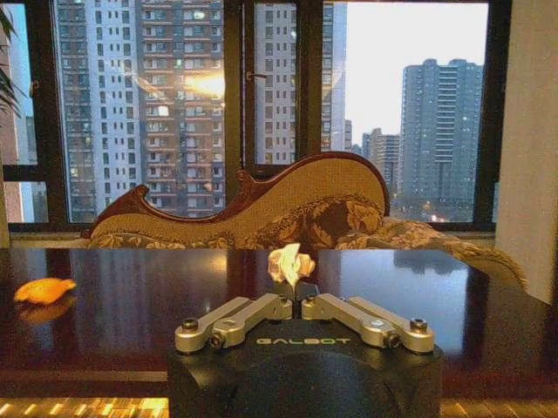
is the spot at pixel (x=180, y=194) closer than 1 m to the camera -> no
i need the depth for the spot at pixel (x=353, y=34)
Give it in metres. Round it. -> Approximately 2.3 m.
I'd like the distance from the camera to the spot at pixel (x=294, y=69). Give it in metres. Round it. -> I'd say 2.3 m.
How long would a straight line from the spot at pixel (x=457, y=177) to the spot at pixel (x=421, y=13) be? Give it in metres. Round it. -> 1.2 m or so.
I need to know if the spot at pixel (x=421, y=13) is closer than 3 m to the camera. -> yes
